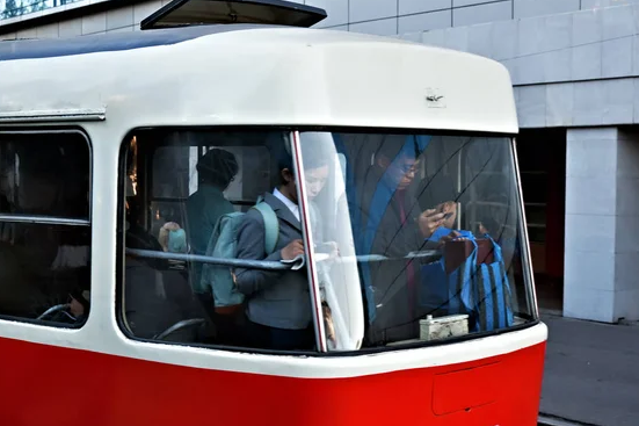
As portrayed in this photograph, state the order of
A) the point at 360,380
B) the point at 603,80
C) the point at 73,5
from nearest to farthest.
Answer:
1. the point at 360,380
2. the point at 603,80
3. the point at 73,5

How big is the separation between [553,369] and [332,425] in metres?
6.97

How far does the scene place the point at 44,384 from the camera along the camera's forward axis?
455cm

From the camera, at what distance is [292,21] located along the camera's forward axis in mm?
6418

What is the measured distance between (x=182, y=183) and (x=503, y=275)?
1604 millimetres

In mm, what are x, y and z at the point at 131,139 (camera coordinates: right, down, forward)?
(-815, -317, 4274)

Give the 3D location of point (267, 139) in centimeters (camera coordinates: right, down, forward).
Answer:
(-21, -30, 404)

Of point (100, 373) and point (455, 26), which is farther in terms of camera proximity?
point (455, 26)

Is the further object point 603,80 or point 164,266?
point 603,80

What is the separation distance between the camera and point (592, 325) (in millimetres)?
13039

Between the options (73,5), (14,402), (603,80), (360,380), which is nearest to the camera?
(360,380)

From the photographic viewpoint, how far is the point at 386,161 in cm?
422

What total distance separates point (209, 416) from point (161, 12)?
2.73 m

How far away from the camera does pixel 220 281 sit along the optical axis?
13.5ft

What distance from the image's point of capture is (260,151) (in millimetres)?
4061

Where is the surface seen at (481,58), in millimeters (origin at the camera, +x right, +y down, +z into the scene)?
(773, -734, 4695)

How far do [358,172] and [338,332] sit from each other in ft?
2.22

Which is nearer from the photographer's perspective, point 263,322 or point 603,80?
point 263,322

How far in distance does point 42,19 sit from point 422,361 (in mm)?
22756

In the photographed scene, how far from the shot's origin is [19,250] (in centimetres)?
472

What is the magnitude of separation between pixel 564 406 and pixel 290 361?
5494 millimetres

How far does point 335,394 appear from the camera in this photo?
12.7 feet

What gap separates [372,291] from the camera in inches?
161
